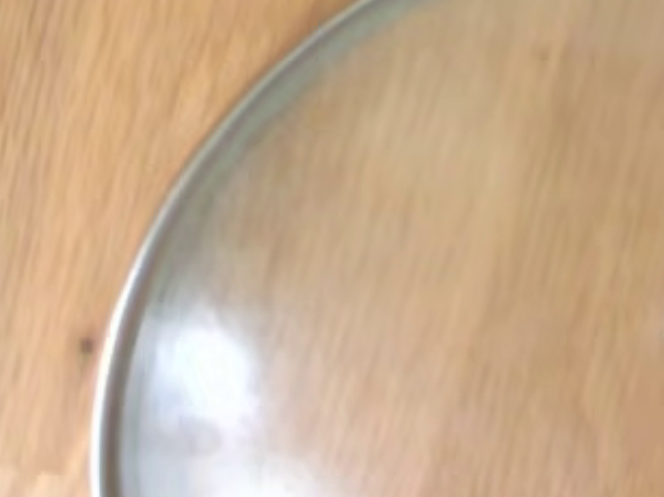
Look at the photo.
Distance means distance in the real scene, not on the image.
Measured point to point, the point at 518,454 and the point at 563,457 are 7 mm apart.
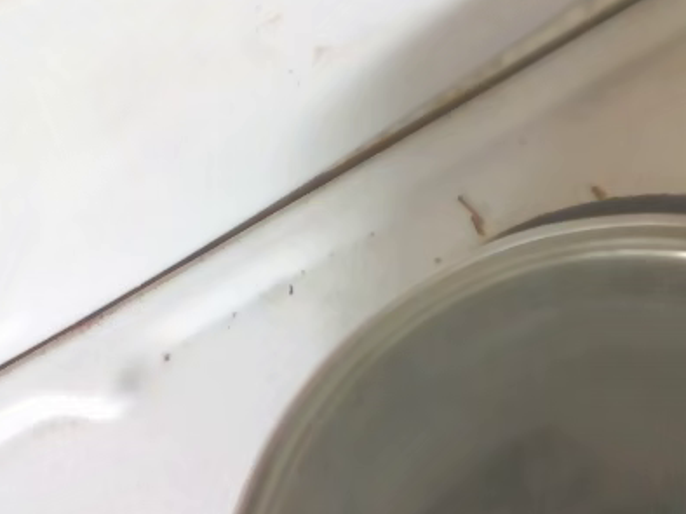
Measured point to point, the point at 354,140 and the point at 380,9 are 49 mm apart.
